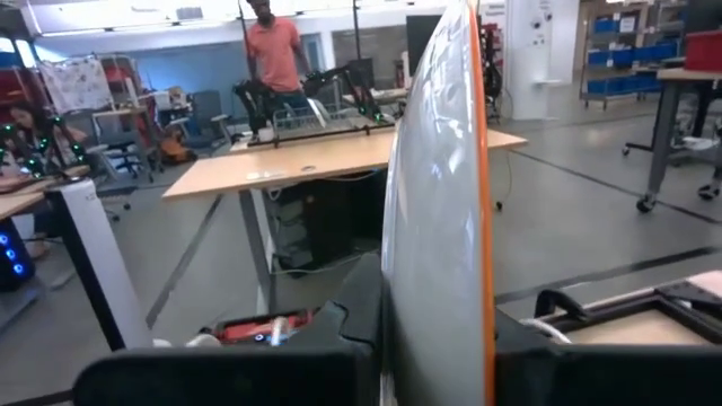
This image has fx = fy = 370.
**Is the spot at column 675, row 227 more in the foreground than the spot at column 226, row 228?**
Yes

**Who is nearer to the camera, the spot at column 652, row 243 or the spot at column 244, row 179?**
The spot at column 244, row 179

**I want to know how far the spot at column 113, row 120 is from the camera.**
Approximately 474 centimetres

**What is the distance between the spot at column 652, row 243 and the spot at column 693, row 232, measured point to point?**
Approximately 32 centimetres

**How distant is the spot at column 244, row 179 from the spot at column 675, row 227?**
Approximately 279 centimetres

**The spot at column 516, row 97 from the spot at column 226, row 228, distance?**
Approximately 446 centimetres

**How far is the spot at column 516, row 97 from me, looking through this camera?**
Approximately 537 centimetres

